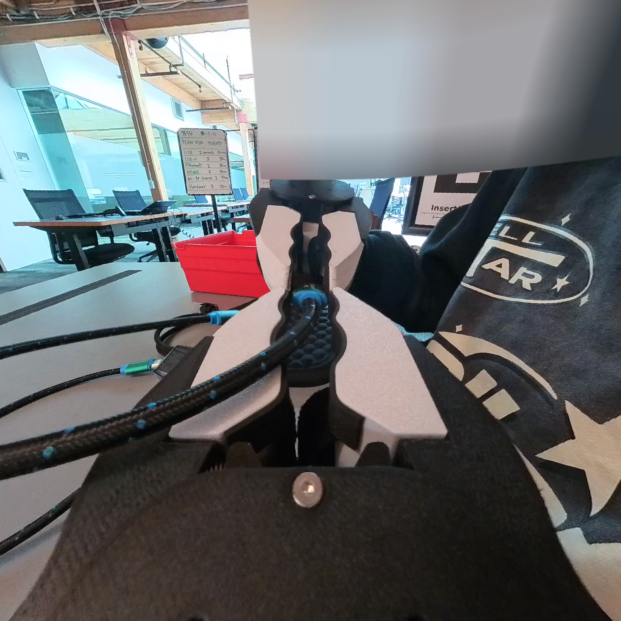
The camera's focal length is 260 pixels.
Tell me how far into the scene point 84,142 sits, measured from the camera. approximately 4422 mm
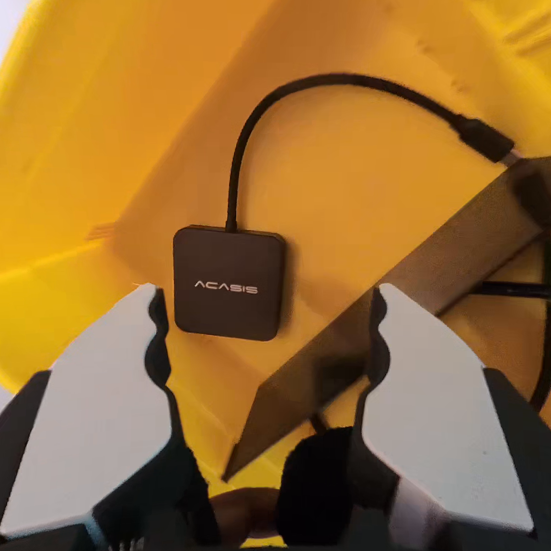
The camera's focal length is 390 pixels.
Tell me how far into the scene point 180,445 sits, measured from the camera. approximately 70 mm
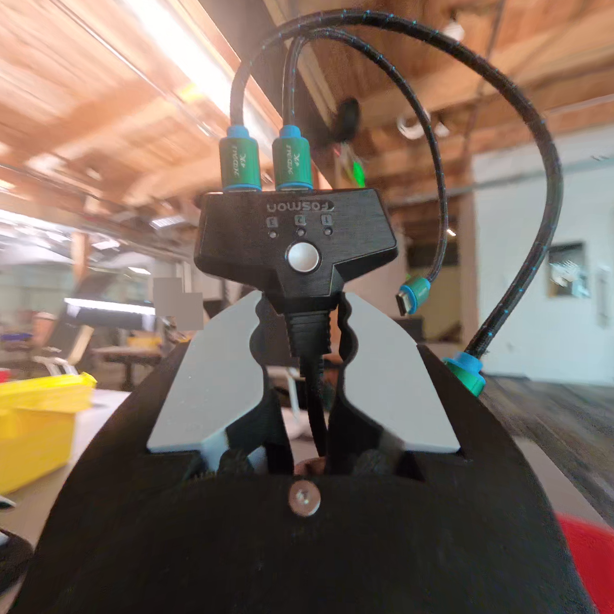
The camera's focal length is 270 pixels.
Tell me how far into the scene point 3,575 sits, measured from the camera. approximately 300 mm
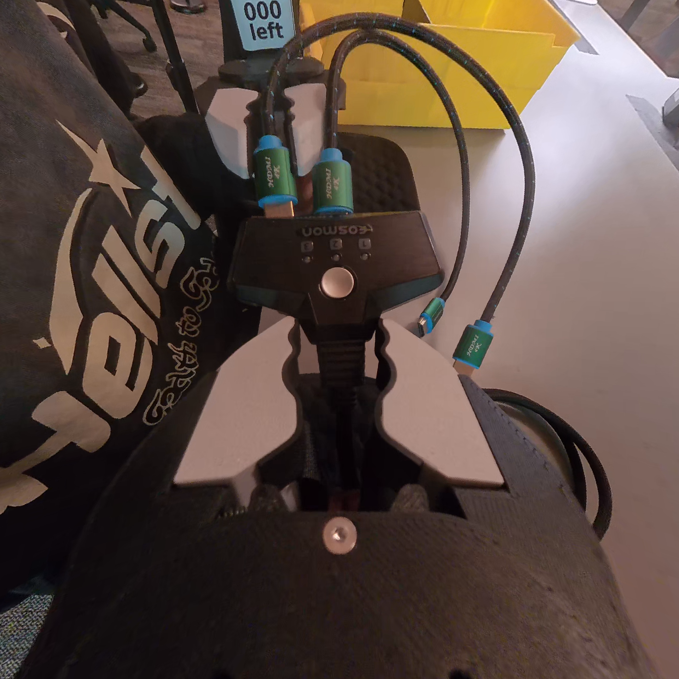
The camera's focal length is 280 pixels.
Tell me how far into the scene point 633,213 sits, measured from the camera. approximately 369 mm
